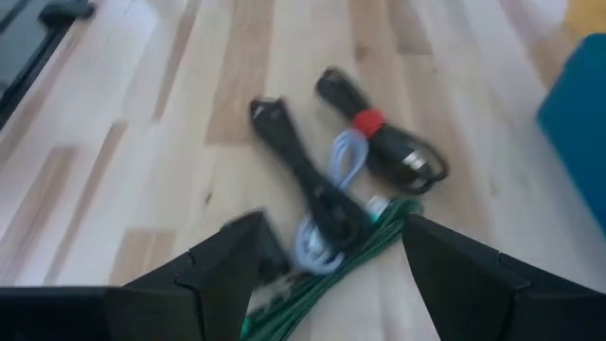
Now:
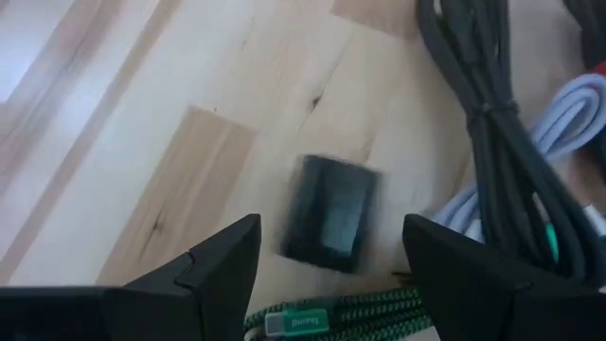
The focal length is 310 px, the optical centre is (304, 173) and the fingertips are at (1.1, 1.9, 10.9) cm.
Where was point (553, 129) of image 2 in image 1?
[335, 165]
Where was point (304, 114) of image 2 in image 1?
[203, 209]
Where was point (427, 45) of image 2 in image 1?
[263, 143]
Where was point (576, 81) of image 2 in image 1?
[337, 138]
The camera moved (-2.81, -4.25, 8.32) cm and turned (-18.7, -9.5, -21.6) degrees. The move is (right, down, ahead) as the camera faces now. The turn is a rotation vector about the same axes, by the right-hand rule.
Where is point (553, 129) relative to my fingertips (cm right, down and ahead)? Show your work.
Match in image 1: (335, 165)
Lens distortion: small
Without the rotation = (335, 165) rotated by (18.7, 9.5, 21.6) degrees = (412, 83)
Shift in x = 412 − 553 = -141 px
Pixels from centre = 412 − 304 = 108 px
Depth = (focal length × move right − pixels from centre × move ahead) / shift = (310 × (-2.81) − 108 × 8.32) / (-141) = (-871.1 − 898.56) / (-141) = -1769.66 / (-141) = 12.6 cm
Right of the camera ≈ 10.3 cm
Down from the camera ≈ -1.8 cm
From the fingertips = (right, down, depth) − fingertips = (10.3, -1.8, 12.6) − (1.1, 1.9, 10.9) = (9.2, -3.7, 1.7) cm
Would closing now pinch that exact spot? no
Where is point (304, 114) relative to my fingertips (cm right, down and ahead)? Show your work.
Match in image 1: (203, 209)
Lens distortion: small
Without the rotation = (203, 209) rotated by (18.7, 9.5, 21.6) degrees = (267, 79)
Shift in x = 267 − 304 = -37 px
Pixels from centre = 267 − 304 = -37 px
Depth = (focal length × move right − pixels from centre × move ahead) / shift = (310 × (-2.81) − (-37) × 8.32) / (-37) = (-871.1 − (-307.84)) / (-37) = -563.26 / (-37) = 15.2 cm
Right of the camera = (x − centre x) × depth / focal length = (304 − 304) × 15.2 / 310 = 0.0 cm
Down from the camera = (y − centre y) × depth / focal length = (114 − 173) × 15.2 / 310 = -2.9 cm
From the fingertips = (right, down, depth) − fingertips = (0.0, -2.9, 15.2) − (1.1, 1.9, 10.9) = (-1.1, -4.8, 4.3) cm
Would closing now pinch that exact spot? no
